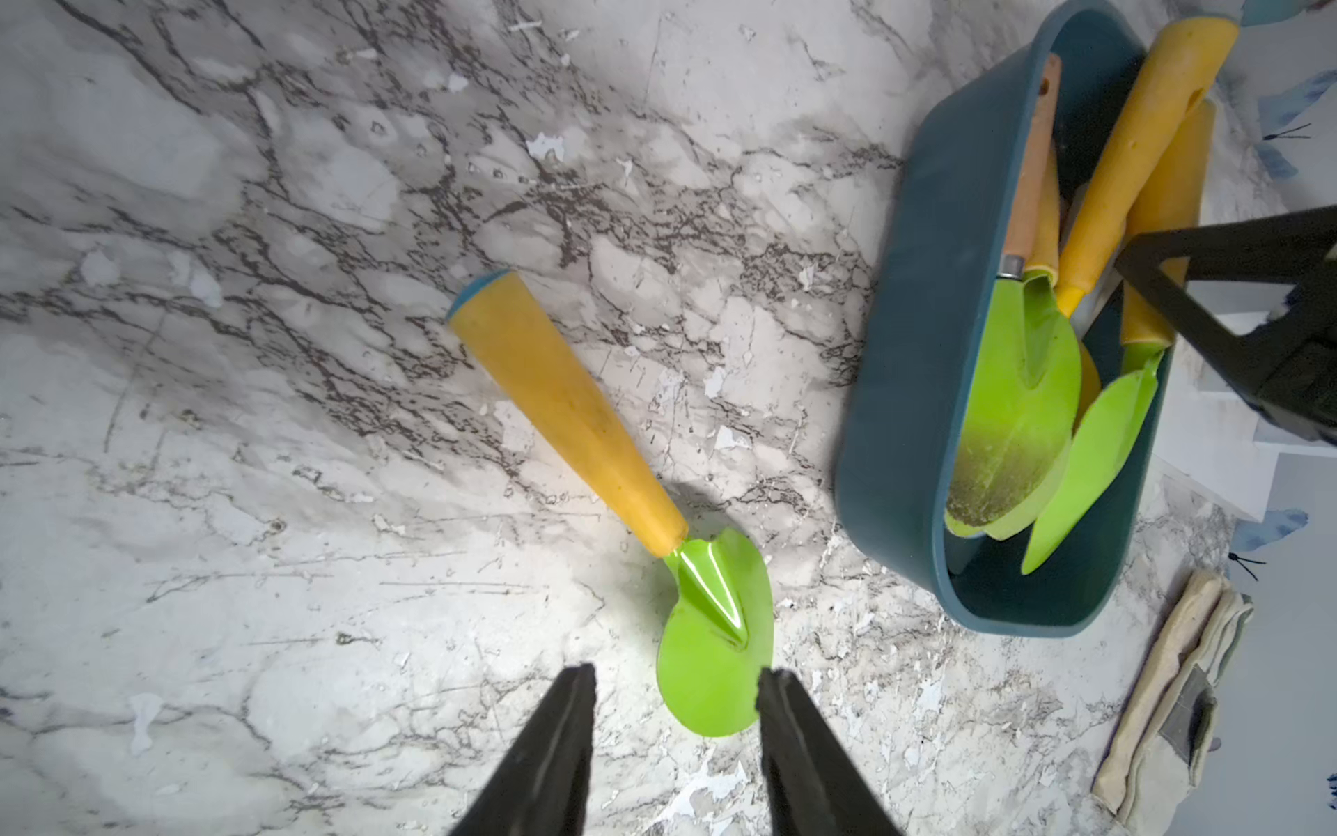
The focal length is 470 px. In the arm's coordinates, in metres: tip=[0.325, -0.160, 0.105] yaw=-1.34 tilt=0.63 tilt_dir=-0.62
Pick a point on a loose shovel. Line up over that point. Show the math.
Loose shovel: at (565, 405)
Spot straight below the gripper: (557, 554)
Error right in the picture ≈ -0.005 m
Error up in the picture ≈ 0.054 m
Picture right, in the arm's axes = (cos(yaw), sin(yaw)) = (cos(-1.34), sin(-1.34)) = (0.229, -0.973)
Picture up, in the arm's axes = (-sin(yaw), cos(yaw)) = (0.973, 0.229)
Move = error right · picture right + error up · picture up = -0.005 · (0.229, -0.973) + 0.054 · (0.973, 0.229) = (0.051, 0.017) m
Target = tip + move = (0.325, -0.160) + (0.051, 0.017) = (0.376, -0.143) m
Distance to move = √(0.051² + 0.017²) = 0.054 m
Already lined up (within 0.02 m)? 0.054 ≥ 0.02, so no
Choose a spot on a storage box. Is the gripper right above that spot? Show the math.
Storage box: at (904, 363)
Spot straight below the gripper: (557, 554)
Error right in the picture ≈ 0.139 m
Error up in the picture ≈ 0.068 m
Picture right, in the arm's axes = (cos(yaw), sin(yaw)) = (cos(-1.34), sin(-1.34)) = (0.229, -0.973)
Picture up, in the arm's axes = (-sin(yaw), cos(yaw)) = (0.973, 0.229)
Move = error right · picture right + error up · picture up = 0.139 · (0.229, -0.973) + 0.068 · (0.973, 0.229) = (0.098, -0.120) m
Target = tip + move = (0.325, -0.160) + (0.098, -0.120) = (0.423, -0.280) m
Distance to move = √(0.098² + (-0.120)²) = 0.155 m
Lined up (within 0.02 m)? 0.155 ≥ 0.02, so no
